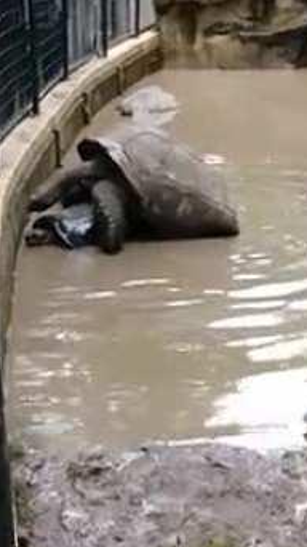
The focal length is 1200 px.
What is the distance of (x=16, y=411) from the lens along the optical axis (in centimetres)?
420

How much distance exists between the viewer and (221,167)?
322 inches

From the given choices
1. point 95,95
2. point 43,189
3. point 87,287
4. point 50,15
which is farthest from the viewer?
point 95,95

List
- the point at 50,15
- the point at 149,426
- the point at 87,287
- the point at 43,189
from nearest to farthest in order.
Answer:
1. the point at 149,426
2. the point at 87,287
3. the point at 43,189
4. the point at 50,15

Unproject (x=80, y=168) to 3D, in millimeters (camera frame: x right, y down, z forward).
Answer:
(-390, -562, 6393)

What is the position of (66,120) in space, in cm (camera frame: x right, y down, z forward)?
(-60, -105, 814)

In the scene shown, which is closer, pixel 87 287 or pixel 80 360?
pixel 80 360

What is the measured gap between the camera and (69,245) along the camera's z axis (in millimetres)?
6030

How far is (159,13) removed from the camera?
1330cm

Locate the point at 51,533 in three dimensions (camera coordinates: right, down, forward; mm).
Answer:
(-281, 717, 3318)

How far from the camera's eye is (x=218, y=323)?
16.5 ft

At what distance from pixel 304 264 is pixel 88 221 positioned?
3.70 ft

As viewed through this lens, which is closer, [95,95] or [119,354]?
[119,354]

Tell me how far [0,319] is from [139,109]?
18.6ft

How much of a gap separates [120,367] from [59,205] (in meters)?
2.08

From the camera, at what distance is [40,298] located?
536cm

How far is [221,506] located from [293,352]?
51.7 inches

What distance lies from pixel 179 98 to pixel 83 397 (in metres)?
7.27

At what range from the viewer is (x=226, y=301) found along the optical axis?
5.31 m

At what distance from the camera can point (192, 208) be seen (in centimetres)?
616

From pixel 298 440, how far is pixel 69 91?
5211 millimetres

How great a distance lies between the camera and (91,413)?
4.18 m
